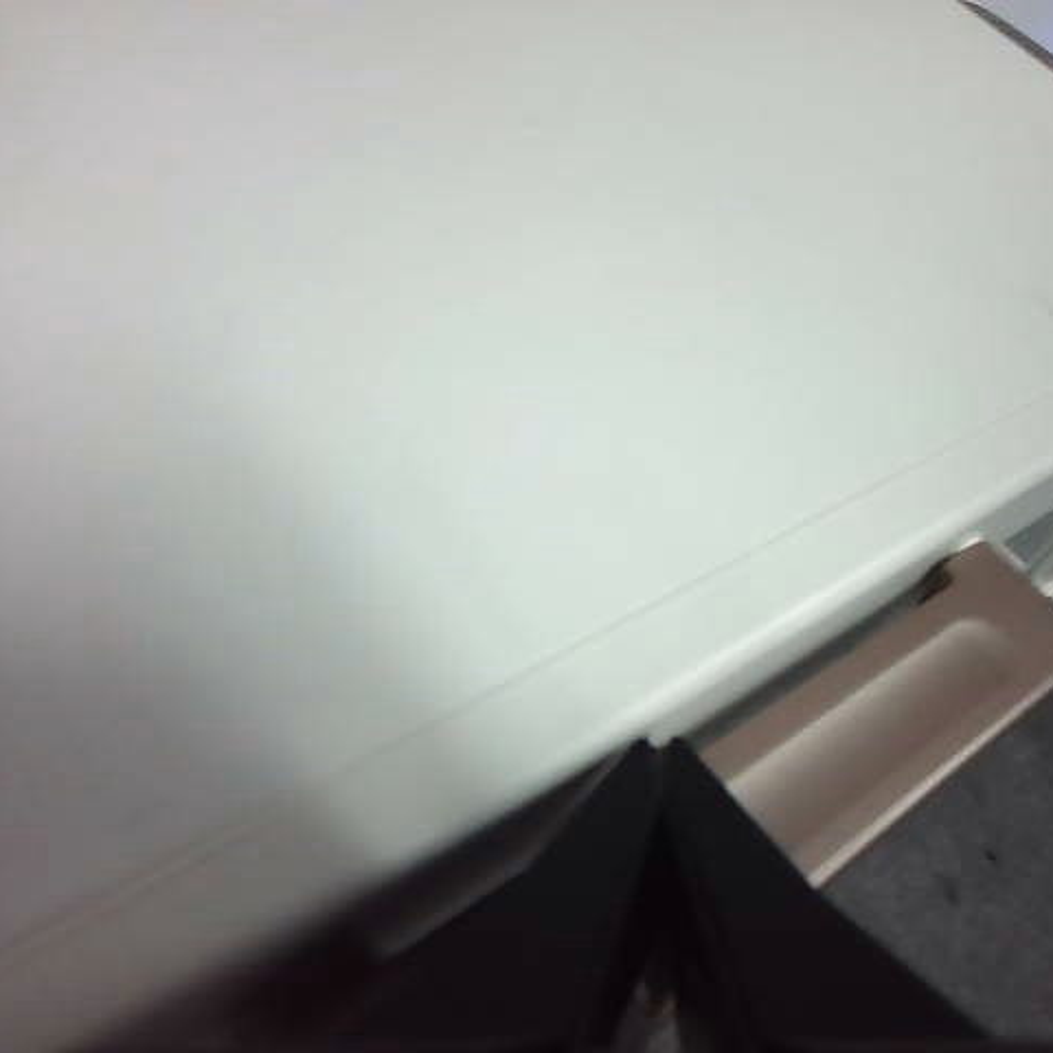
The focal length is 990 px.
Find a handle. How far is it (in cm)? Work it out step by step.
Location: (909, 703)
Endpoints: (856, 648), (957, 767)
Apparent size = √((957 - 856)² + (767 - 648)²) = 156 px
Actual size ≈ 2.2 cm
Depth = focal length · actual size / apparent size = 990 · 2.2 / 156 = 14.0 cm
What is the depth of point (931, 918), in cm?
33.7
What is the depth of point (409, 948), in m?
0.120
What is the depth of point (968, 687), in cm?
15.2
